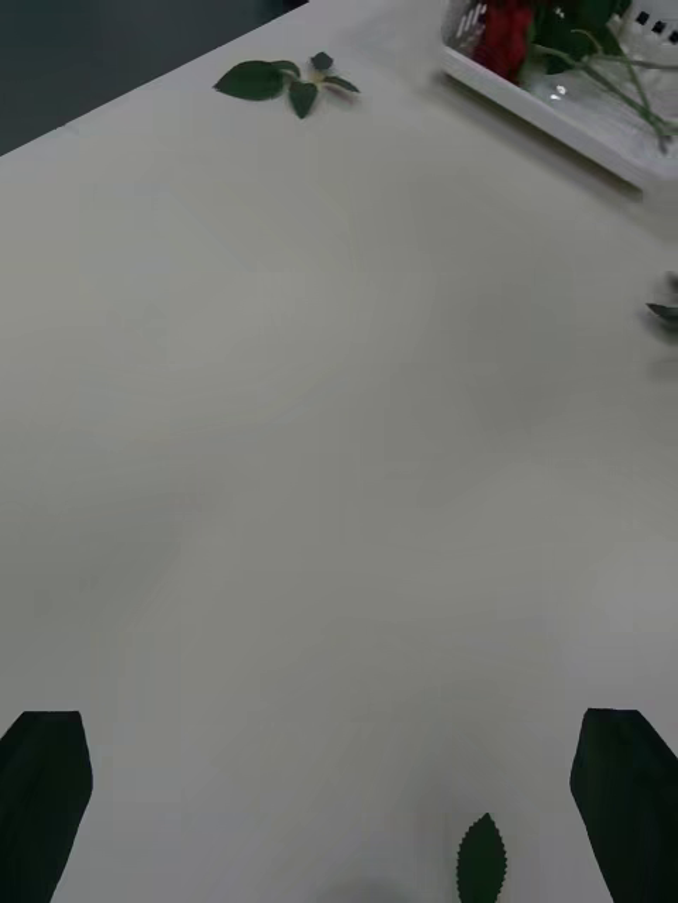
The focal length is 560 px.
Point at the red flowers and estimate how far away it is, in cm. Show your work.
Pixel: (503, 35)
Edge pixels: (482, 32), (527, 42)
Size in pixels = √((527 − 482)² + (42 − 32)²) = 46 px
Physical size ≈ 5.8 cm
Depth = focal length × physical size / size in pixels = 560 × 5.8 / 46 = 70.6 cm
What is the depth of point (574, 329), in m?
0.541
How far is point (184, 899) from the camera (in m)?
0.284
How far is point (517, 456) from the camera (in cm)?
45.8
